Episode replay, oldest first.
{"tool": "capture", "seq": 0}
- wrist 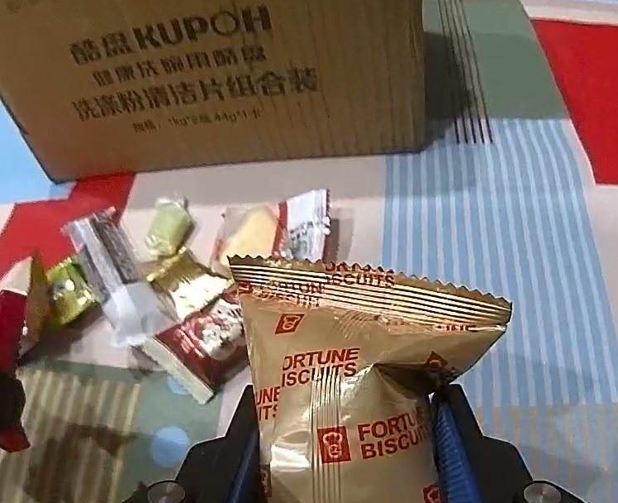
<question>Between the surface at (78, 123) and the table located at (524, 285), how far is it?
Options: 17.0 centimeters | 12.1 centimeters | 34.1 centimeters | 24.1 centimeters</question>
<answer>24.1 centimeters</answer>
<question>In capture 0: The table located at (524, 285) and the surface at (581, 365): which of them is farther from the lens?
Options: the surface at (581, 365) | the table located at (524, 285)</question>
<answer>the table located at (524, 285)</answer>
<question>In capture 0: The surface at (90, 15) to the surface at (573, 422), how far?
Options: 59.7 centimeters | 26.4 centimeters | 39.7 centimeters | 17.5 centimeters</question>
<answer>26.4 centimeters</answer>
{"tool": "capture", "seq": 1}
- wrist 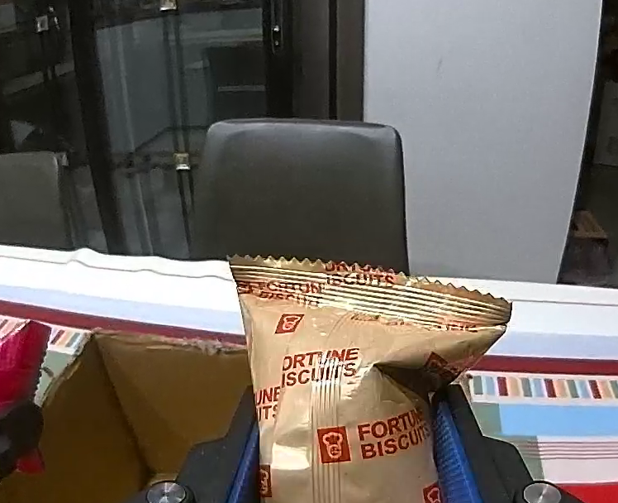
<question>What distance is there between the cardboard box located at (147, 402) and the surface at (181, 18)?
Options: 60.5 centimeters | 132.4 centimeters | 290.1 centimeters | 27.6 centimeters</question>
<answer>132.4 centimeters</answer>
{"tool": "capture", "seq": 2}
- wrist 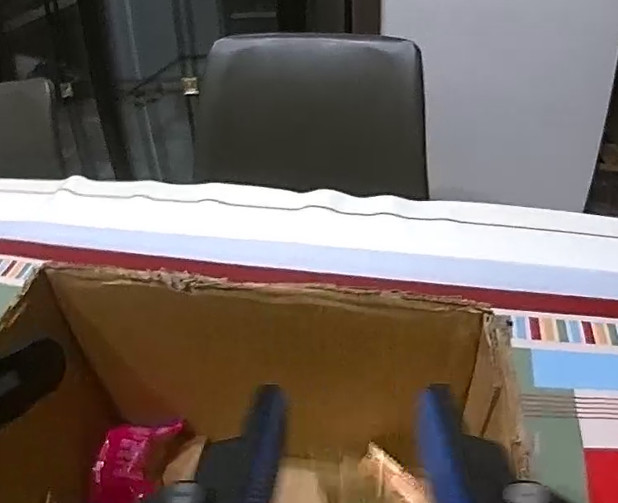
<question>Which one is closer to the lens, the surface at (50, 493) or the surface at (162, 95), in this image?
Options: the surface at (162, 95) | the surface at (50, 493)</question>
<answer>the surface at (50, 493)</answer>
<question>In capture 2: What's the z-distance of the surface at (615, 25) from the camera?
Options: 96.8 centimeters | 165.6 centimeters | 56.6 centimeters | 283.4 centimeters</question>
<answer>96.8 centimeters</answer>
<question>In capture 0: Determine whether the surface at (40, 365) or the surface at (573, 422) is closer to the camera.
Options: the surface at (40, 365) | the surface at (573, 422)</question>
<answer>the surface at (573, 422)</answer>
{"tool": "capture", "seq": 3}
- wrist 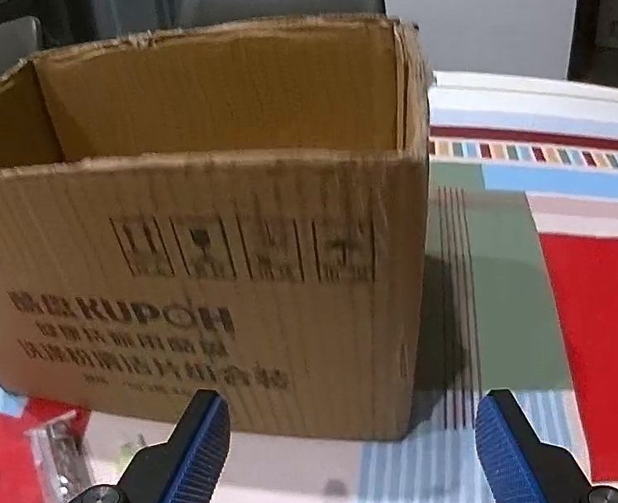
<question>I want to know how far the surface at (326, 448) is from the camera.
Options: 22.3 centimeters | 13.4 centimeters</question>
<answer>22.3 centimeters</answer>
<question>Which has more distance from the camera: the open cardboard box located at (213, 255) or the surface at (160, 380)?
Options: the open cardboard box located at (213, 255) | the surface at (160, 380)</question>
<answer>the surface at (160, 380)</answer>
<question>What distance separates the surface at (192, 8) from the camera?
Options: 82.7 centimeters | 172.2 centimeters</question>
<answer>82.7 centimeters</answer>
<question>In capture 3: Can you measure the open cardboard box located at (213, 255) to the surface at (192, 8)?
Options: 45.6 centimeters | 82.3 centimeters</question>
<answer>82.3 centimeters</answer>
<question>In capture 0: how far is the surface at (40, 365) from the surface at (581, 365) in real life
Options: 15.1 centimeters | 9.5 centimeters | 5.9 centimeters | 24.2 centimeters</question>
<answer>24.2 centimeters</answer>
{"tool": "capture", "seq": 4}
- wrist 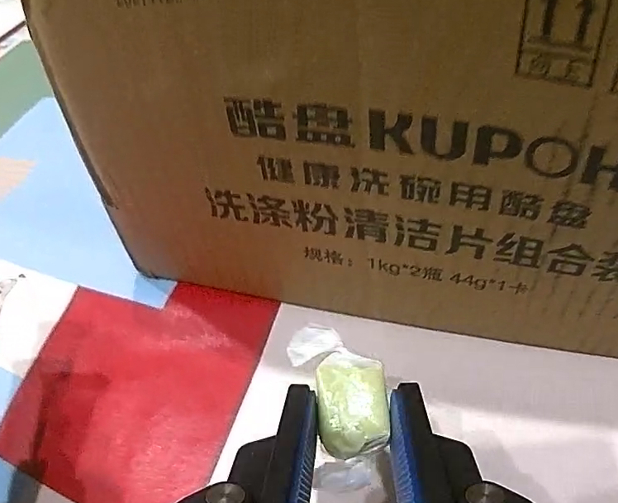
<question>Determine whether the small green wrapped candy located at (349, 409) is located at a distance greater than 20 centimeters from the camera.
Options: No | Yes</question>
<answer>No</answer>
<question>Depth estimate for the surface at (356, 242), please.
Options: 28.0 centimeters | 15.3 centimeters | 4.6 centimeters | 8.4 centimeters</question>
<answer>15.3 centimeters</answer>
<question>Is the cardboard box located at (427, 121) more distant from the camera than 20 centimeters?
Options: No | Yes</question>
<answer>No</answer>
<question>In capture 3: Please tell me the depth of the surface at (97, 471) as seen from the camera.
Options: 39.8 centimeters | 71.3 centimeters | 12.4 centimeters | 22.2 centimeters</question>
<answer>22.2 centimeters</answer>
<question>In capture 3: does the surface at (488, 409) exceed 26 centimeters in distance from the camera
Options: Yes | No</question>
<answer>No</answer>
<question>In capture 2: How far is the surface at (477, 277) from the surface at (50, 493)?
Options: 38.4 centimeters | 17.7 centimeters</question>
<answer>38.4 centimeters</answer>
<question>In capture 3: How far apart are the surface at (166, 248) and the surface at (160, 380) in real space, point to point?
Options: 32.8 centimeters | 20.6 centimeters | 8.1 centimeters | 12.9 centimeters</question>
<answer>8.1 centimeters</answer>
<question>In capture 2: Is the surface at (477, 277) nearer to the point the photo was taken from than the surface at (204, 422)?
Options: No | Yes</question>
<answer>No</answer>
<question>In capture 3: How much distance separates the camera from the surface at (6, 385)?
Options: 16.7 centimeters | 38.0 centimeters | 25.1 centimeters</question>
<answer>25.1 centimeters</answer>
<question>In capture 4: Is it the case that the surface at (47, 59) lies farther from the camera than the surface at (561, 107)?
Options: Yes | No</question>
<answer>Yes</answer>
